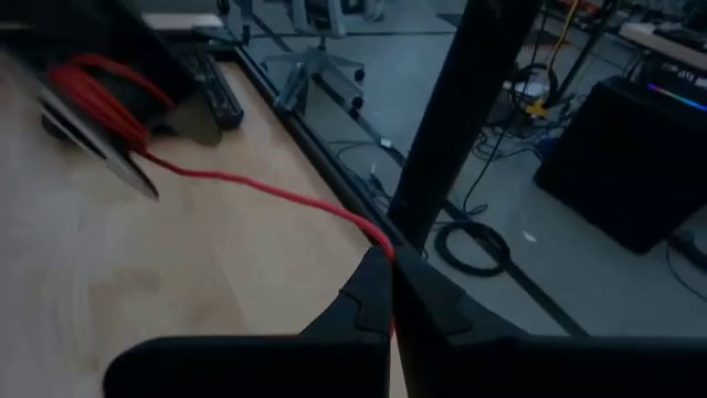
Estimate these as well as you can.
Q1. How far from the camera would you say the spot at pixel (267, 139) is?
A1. 0.413 meters

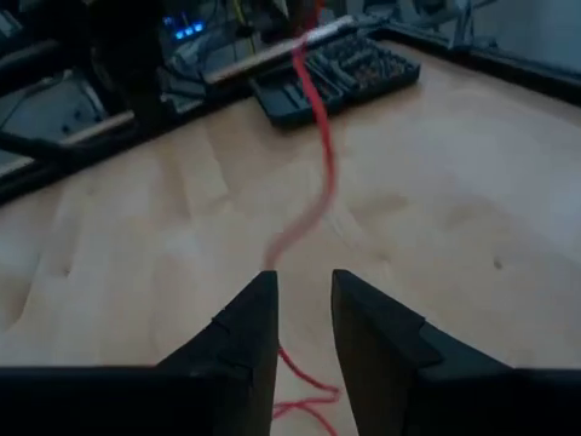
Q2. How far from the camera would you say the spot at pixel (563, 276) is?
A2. 0.230 meters

